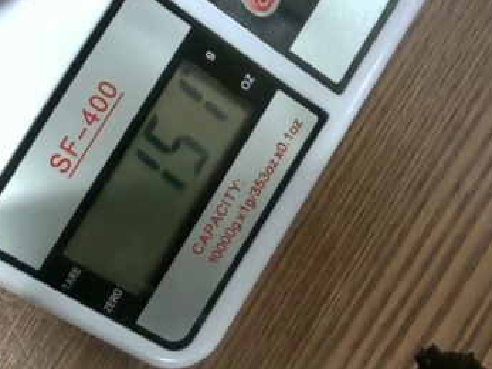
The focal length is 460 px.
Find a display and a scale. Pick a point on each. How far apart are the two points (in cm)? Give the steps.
Display: pixel (126, 236), depth ≈ 10.4 cm
Scale: pixel (92, 136), depth ≈ 10.1 cm
Difference across the image ≈ 2.3 cm
Depth difference = 10.4 − 10.1 = 0.3 cm
Total distance = √(difference across the image² + depth difference²) = √(2.3² + 0.3²) = 2.3 cm
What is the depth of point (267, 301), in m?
0.127
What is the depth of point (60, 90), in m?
0.099
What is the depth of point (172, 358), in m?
0.108
